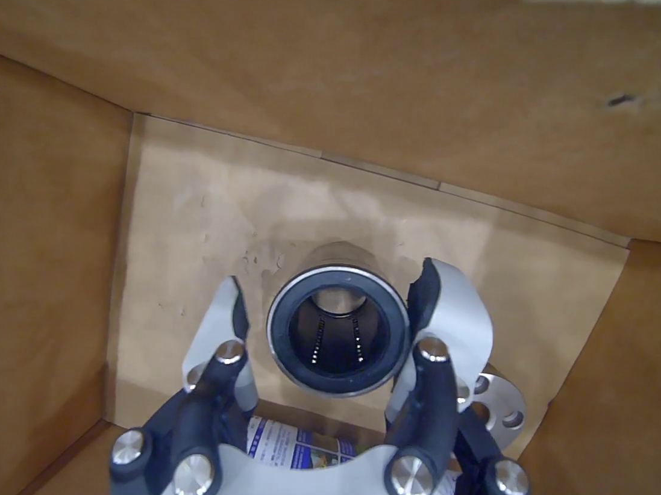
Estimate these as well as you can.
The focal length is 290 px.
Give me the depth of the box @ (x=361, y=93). Roughly 6.7 centimeters.
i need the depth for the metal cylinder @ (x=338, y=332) Approximately 12.8 centimeters.
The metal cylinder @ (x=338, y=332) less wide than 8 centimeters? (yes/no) yes
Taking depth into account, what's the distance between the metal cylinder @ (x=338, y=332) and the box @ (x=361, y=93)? approx 9.2 centimeters
